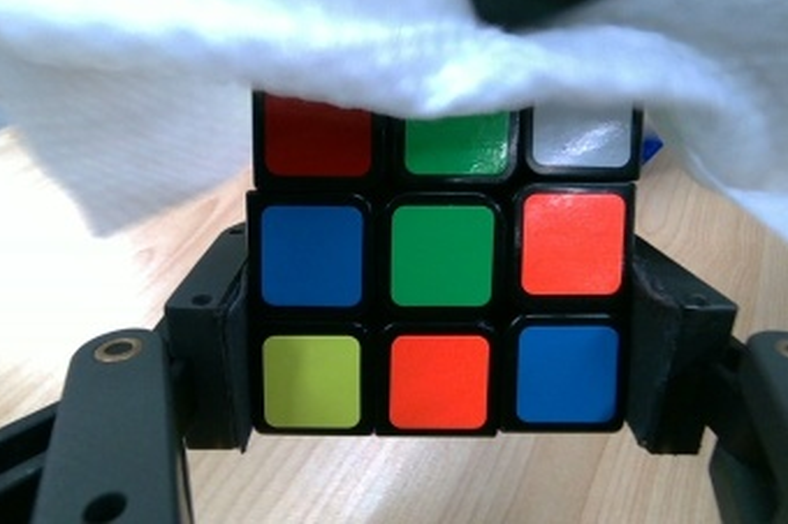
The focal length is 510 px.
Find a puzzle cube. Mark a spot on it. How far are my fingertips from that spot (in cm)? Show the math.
Where the fingertips would meet: at (415, 254), depth ≈ 11.2 cm
Puzzle cube: at (441, 267), depth ≈ 8.1 cm
Forward = object depth − fingertip depth = 8.1 − 11.2 = -3.1 cm
Right of the fingertips ≈ 0.2 cm
Down from the fingertips ≈ 0.2 cm
Total distance = √(forward² + right² + down²) = √((-3.1)² + 0.2² + 0.2²) = 3.1 cm
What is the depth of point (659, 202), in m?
0.261
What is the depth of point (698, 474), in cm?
16.0
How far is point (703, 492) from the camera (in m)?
0.155
